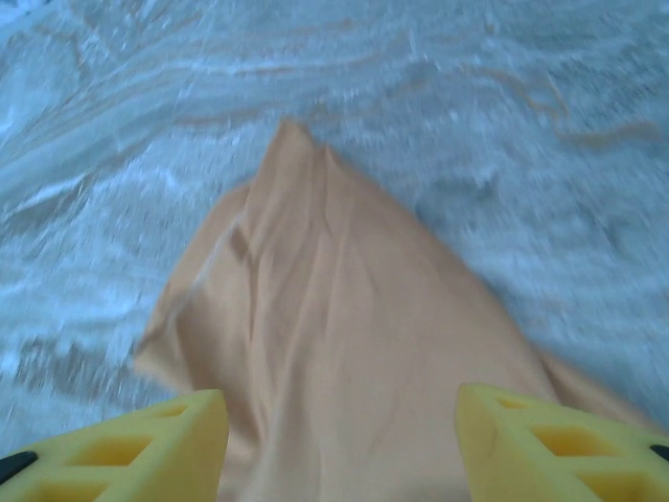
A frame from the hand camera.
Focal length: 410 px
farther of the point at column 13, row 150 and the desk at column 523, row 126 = The point at column 13, row 150
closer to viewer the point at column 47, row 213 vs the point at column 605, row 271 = The point at column 605, row 271
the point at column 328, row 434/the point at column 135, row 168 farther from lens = The point at column 135, row 168
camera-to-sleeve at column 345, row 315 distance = 165mm
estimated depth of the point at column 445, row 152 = 161mm
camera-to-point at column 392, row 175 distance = 166mm
